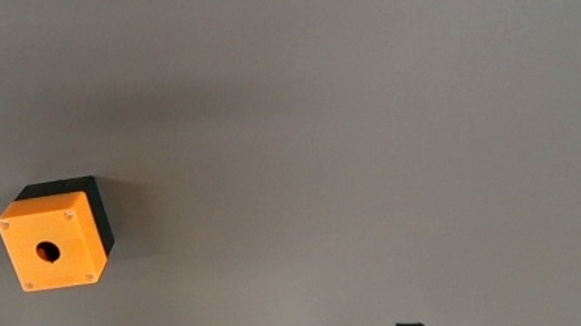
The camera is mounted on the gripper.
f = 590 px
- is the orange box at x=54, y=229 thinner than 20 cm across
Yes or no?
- Yes.
